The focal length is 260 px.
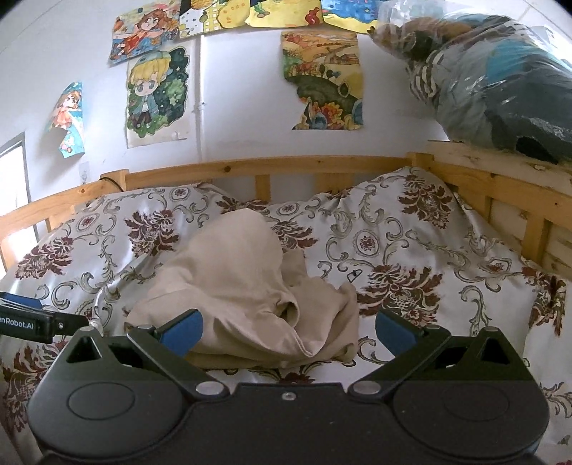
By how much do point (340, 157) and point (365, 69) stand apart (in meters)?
0.344

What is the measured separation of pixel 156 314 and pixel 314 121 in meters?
0.757

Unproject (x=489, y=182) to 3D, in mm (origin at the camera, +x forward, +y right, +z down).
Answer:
(475, 458, -147)

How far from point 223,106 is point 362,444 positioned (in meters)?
0.928

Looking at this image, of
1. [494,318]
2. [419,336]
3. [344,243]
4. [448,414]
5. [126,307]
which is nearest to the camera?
[448,414]

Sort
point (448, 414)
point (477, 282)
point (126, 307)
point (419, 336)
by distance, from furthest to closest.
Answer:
point (126, 307), point (477, 282), point (419, 336), point (448, 414)

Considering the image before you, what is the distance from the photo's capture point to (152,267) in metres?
0.536

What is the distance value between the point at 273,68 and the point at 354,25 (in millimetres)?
338

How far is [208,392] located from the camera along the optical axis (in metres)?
0.053

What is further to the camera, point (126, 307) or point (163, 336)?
point (126, 307)

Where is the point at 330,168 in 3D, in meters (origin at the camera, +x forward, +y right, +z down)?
(0.798, 0.127, -0.242)

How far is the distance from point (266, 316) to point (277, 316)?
20mm

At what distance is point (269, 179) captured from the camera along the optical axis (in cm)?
82.2

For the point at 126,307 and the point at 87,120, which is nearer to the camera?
the point at 126,307

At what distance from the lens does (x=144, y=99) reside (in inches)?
29.66

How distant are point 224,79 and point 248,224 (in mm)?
616

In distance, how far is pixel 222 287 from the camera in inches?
14.33

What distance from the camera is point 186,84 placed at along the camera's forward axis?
0.746 m

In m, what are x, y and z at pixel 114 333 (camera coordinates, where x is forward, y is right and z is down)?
(0.329, -0.268, 0.132)

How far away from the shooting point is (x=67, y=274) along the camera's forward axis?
0.384m

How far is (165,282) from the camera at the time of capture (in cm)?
34.5

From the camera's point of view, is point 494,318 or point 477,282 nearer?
point 494,318

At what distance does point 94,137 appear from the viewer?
30.97 inches
